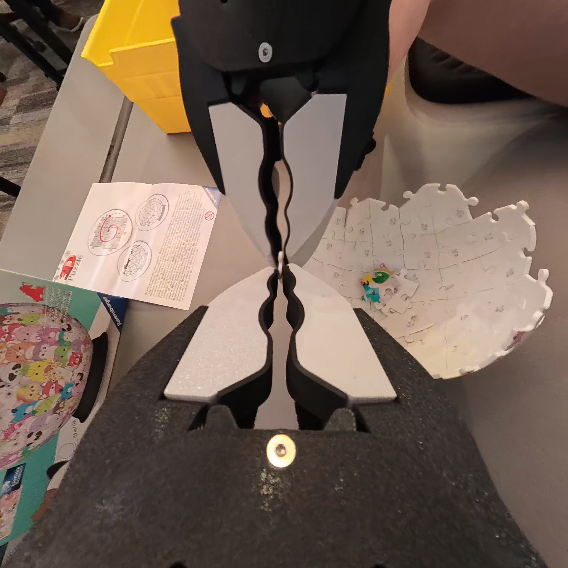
Need the farther of the spot at pixel column 474, row 425 and the folded instruction leaflet at column 138, row 239 from the camera.
The folded instruction leaflet at column 138, row 239.
Could you check which is nearer to the camera, the white half shell at column 445, row 245 or the yellow bin at column 144, row 77?
The white half shell.
Of the two, the spot at pixel column 537, row 495 and the spot at pixel column 380, row 197, which one is farther back?
The spot at pixel column 380, row 197.
Farther one, the spot at pixel column 169, row 173 or the spot at pixel column 517, row 348?
The spot at pixel column 169, row 173.
What distance separates the spot at pixel column 249, row 366 from the camera? I need it in cm.
7.1 centimetres.
The spot at pixel column 132, row 276 closer than 60 centimetres to the lens? Reply YES or NO.
YES.
need distance the yellow bin at column 144, row 77 to the white half shell at column 445, row 245
I need it in cm.
32.8 centimetres.
